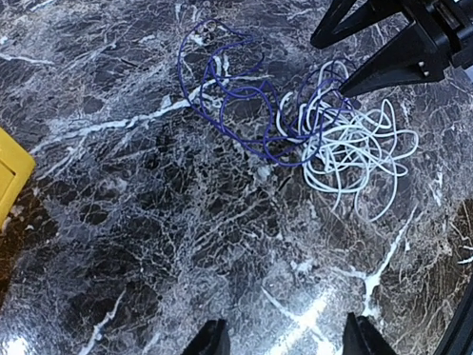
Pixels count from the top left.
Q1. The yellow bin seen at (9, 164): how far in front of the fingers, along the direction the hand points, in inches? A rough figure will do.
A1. Roughly 3 in

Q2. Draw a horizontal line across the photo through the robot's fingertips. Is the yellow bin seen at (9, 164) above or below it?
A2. Above

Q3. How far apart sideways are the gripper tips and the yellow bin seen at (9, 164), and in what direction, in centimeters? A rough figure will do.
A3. 16 cm to the left

